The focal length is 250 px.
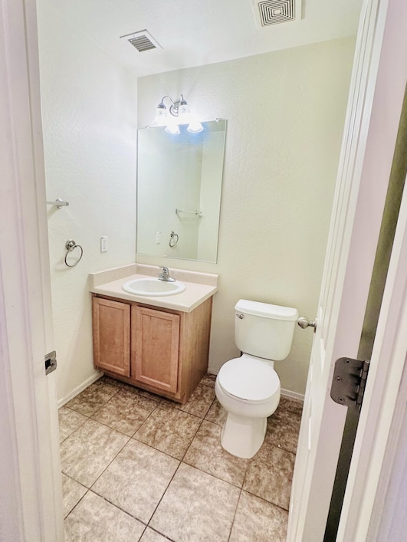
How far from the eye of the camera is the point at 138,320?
5.92 ft

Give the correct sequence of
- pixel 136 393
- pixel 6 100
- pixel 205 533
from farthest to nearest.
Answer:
1. pixel 136 393
2. pixel 205 533
3. pixel 6 100

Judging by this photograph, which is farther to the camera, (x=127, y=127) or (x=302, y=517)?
(x=127, y=127)

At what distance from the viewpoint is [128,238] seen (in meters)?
2.22

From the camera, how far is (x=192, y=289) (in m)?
2.01

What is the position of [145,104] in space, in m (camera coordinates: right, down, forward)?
(-0.50, -1.41, 2.05)

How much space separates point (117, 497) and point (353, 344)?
1397 mm

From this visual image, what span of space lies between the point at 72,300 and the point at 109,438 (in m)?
0.91

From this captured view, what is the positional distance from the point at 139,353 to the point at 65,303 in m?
0.64

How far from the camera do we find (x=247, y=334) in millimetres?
1838

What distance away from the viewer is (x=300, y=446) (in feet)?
3.48

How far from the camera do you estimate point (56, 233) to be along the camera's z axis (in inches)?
60.9

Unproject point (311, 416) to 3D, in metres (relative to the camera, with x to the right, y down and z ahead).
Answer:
(0.31, 0.43, 0.78)

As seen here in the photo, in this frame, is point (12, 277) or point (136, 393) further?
point (136, 393)

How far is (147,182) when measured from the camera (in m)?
2.21

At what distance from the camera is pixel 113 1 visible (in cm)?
126

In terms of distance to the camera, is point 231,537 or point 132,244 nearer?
point 231,537

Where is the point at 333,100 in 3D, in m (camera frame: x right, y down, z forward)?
(0.82, -1.09, 1.62)

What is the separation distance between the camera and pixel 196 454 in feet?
4.95

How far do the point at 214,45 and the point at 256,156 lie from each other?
0.74m

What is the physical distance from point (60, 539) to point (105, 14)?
2.37 m

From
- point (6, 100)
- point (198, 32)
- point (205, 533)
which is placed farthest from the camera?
point (198, 32)

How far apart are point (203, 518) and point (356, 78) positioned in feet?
6.10
